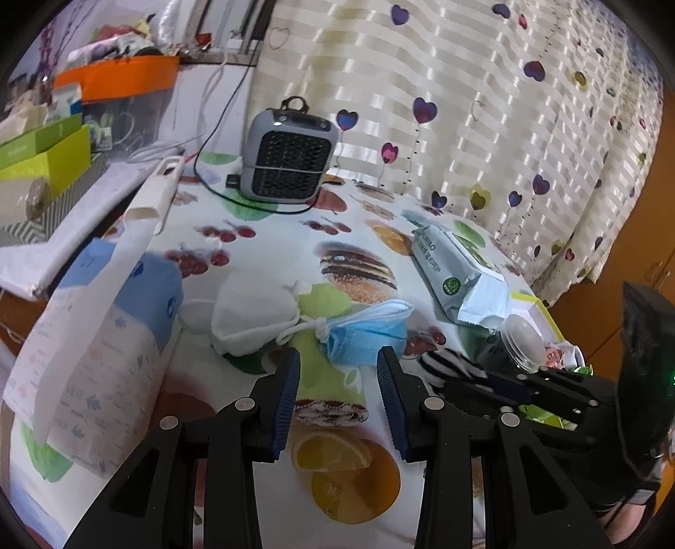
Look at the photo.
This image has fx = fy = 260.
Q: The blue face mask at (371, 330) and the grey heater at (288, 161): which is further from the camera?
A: the grey heater
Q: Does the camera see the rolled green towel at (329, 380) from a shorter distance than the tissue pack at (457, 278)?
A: yes
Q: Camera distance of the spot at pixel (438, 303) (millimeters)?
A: 306 millimeters
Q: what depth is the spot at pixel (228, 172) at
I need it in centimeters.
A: 38.2 centimeters
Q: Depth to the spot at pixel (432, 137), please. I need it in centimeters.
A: 51.4 centimeters
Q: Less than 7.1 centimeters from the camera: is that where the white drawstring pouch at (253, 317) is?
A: no
